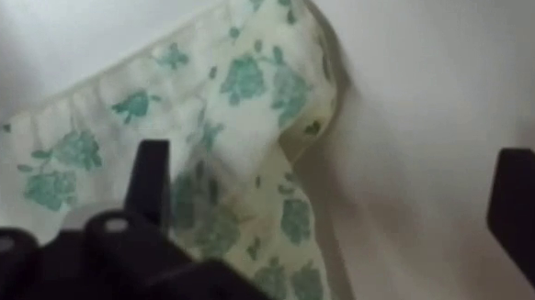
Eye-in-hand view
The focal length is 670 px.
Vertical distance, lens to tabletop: 20.2 cm
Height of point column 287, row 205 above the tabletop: 2.7 cm
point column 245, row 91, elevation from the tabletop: 3.3 cm
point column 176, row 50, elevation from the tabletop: 0.0 cm
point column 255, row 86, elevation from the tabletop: 3.3 cm
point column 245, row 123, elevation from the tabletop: 3.7 cm
